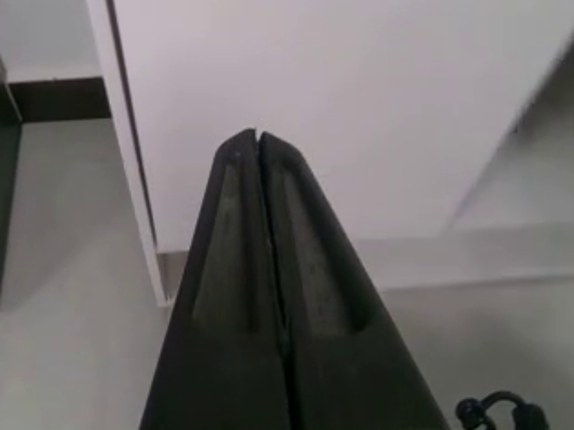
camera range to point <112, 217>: 562 mm
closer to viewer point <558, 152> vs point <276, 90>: point <276, 90>
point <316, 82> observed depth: 287 mm
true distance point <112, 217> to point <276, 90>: 326 mm
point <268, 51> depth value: 265 mm
